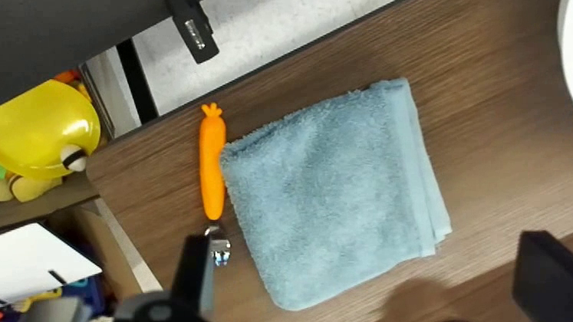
Of the spot at pixel x=279, y=47 and the spot at pixel x=319, y=140, the camera is farther from the spot at pixel x=279, y=47.
The spot at pixel x=47, y=254 and the fork at x=212, y=166 are 60.8 cm apart.
Comparing the spot at pixel x=47, y=254 and the fork at x=212, y=166, the more distant object is the spot at pixel x=47, y=254.
The distance between the lens and the folded blue-grey cloth at x=330, y=197 is 45.4 cm.
In terms of distance to the camera, between the spot at pixel x=176, y=21 and the spot at pixel x=271, y=264 the larger belongs to the spot at pixel x=271, y=264.
